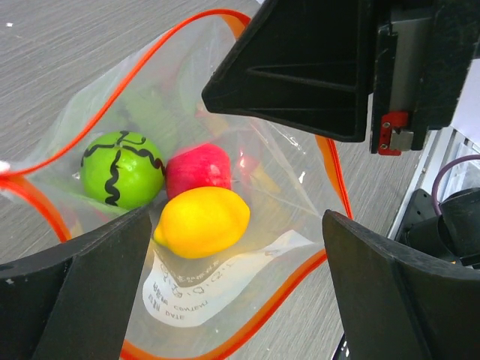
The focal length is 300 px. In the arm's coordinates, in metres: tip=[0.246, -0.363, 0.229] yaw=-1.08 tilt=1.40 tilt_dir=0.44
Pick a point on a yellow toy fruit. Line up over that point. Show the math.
Yellow toy fruit: pixel (204, 220)
Spot straight below the gripper: (185, 283)
Gap right in the image: about 0.000 m
Gap up in the image: about 0.035 m
Image right, in the arm's axes = (cos(yaw), sin(yaw)) = (cos(-1.08), sin(-1.08)) = (0.471, -0.882)
Image up, in the arm's axes = (-sin(yaw), cos(yaw)) = (0.882, 0.471)
Move = gap right * image right + gap up * image up = 0.000 * (0.471, -0.882) + 0.035 * (0.882, 0.471) = (0.031, 0.016) m
New position = tip + move = (0.246, -0.363) + (0.031, 0.016) = (0.277, -0.347) m
Length of the move = sqrt(0.031^2 + 0.016^2) = 0.035 m
Lined up before moving (within 0.02 m)? 0.035 >= 0.02, so no
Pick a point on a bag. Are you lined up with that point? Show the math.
Bag: pixel (199, 307)
Spot straight below the gripper: (185, 283)
Gap right in the image: about 0.018 m
Gap up in the image: about -0.024 m
Image right, in the arm's axes = (cos(yaw), sin(yaw)) = (cos(-1.08), sin(-1.08)) = (0.471, -0.882)
Image up, in the arm's axes = (-sin(yaw), cos(yaw)) = (0.882, 0.471)
Move = gap right * image right + gap up * image up = 0.018 * (0.471, -0.882) + (-0.024) * (0.882, 0.471) = (-0.013, -0.027) m
New position = tip + move = (0.246, -0.363) + (-0.013, -0.027) = (0.233, -0.390) m
Length of the move = sqrt((-0.013)^2 + (-0.027)^2) = 0.030 m
Lined up (within 0.02 m)? 0.030 >= 0.02, so no
